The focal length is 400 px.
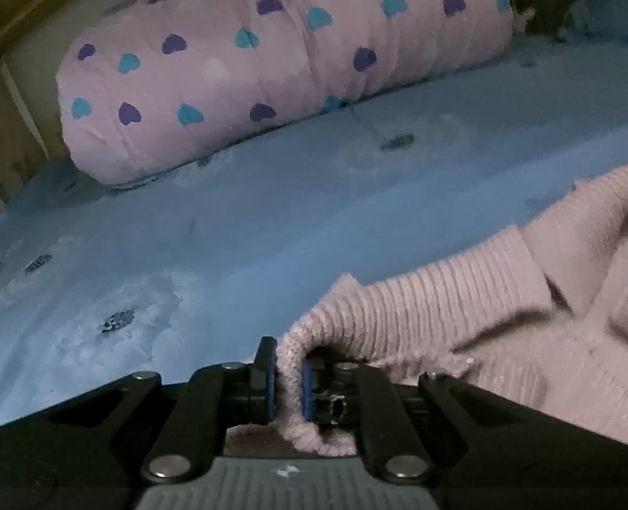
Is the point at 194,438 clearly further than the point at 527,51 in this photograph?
No

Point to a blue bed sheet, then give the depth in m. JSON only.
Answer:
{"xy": [128, 250], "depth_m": 0.465}

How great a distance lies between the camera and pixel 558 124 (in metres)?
0.36

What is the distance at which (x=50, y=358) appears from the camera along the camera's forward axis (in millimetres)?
307

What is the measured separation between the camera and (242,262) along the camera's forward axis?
0.33 meters

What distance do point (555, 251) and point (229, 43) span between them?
58.3 centimetres

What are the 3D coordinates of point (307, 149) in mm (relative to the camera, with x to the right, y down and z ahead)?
(-9, -146, 545)

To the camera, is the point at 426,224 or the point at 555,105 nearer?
the point at 426,224

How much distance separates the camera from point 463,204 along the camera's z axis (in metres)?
0.29

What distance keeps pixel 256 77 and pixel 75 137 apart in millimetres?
358

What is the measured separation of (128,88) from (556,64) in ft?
2.42

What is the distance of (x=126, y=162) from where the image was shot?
671 mm

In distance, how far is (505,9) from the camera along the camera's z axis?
0.54m

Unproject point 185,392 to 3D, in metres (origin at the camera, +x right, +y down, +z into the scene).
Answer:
(-0.029, 0.032, 0.085)

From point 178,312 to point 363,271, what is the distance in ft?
0.49

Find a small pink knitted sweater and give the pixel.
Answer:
(531, 324)

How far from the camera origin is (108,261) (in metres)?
0.45

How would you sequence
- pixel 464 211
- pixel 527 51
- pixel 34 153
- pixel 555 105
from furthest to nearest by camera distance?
pixel 34 153 > pixel 527 51 > pixel 555 105 > pixel 464 211

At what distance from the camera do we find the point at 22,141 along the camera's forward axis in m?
1.13
